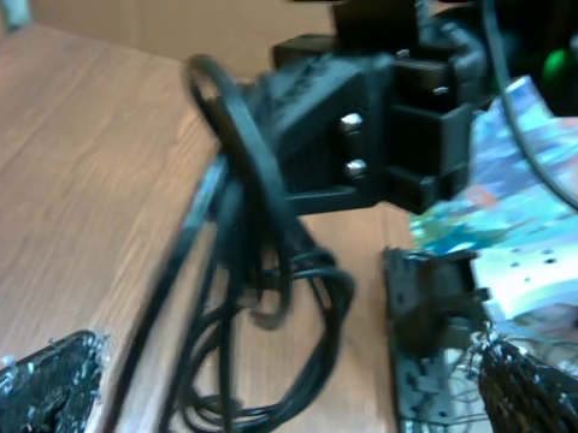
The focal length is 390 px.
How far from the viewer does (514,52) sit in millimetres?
203

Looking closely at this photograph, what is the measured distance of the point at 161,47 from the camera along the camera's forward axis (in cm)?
82.2

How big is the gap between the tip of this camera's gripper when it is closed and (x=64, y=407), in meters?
0.050

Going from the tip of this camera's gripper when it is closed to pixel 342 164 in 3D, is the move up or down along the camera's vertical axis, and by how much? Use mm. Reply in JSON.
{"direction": "up", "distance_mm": 56}

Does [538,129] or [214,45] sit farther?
[538,129]

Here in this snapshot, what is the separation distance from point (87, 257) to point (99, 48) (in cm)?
51.6

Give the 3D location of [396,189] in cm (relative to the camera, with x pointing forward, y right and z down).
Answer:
(17.3, 4.8, -1.2)

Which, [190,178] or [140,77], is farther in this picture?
[140,77]

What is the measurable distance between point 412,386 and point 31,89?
29.92 inches

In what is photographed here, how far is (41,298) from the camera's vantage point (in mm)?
454

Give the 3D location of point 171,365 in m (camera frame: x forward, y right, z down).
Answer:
(0.441, -0.132, 0.168)

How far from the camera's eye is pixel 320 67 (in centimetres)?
15.9

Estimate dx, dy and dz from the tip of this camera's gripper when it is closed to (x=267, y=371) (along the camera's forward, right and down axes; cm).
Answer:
(36.5, -2.5, 14.8)

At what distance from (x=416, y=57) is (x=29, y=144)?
63.1cm

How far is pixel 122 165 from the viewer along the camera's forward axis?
2.013 feet

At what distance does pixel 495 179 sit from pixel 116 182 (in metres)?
0.915

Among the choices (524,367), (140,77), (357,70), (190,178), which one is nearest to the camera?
(524,367)

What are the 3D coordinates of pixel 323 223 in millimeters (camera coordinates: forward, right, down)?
(630, 55, 11)

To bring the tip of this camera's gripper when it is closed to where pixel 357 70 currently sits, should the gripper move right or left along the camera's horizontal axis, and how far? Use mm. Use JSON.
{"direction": "right", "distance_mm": 25}

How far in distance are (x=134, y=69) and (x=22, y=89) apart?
201mm

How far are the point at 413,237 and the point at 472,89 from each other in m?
0.536

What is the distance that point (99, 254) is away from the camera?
508 mm

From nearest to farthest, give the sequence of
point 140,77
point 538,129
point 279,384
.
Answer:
point 279,384, point 140,77, point 538,129

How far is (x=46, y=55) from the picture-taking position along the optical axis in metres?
0.748

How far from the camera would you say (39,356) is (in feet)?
0.251

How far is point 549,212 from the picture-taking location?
108.4cm

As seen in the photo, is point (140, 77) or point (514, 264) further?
point (140, 77)
